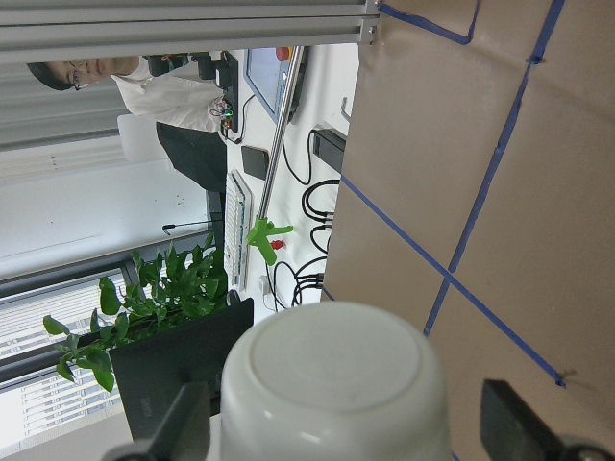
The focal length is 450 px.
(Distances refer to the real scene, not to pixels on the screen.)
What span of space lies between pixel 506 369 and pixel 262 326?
0.432m

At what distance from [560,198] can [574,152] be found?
0.042 meters

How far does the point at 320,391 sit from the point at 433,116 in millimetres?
430

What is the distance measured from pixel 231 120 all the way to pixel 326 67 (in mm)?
502

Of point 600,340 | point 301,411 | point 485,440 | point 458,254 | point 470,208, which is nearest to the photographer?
point 301,411

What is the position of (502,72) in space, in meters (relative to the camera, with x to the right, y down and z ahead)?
(0.176, -0.145, 0.408)

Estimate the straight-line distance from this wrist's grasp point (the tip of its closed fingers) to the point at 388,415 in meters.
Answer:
0.045

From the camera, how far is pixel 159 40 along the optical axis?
417mm

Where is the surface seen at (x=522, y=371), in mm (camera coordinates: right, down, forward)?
(223, 148, 469)

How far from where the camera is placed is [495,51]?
1.340 feet

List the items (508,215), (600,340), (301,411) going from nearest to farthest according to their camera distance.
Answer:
(301,411) < (600,340) < (508,215)

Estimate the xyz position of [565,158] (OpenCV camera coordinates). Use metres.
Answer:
(0.215, -0.060, 0.375)

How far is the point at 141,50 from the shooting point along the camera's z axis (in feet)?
1.353

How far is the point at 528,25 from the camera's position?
0.376m

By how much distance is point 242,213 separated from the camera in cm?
129.4

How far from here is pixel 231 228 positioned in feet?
4.602

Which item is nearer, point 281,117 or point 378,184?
point 378,184

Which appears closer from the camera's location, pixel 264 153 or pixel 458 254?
pixel 458 254

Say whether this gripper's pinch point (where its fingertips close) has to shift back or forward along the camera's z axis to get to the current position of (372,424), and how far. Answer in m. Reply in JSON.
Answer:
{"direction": "back", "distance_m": 0.045}

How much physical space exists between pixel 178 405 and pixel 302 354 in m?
0.038

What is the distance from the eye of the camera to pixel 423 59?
19.12 inches

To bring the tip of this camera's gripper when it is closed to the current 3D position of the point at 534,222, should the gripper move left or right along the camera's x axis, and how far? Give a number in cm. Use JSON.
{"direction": "right", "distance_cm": 19.7}

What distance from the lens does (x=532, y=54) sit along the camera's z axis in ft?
1.242

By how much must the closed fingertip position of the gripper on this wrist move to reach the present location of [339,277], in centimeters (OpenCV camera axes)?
(4.0, 2.3, 61.0)

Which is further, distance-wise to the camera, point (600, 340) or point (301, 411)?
point (600, 340)

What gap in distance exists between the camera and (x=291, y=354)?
13.1 centimetres

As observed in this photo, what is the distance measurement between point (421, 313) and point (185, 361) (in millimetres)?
625
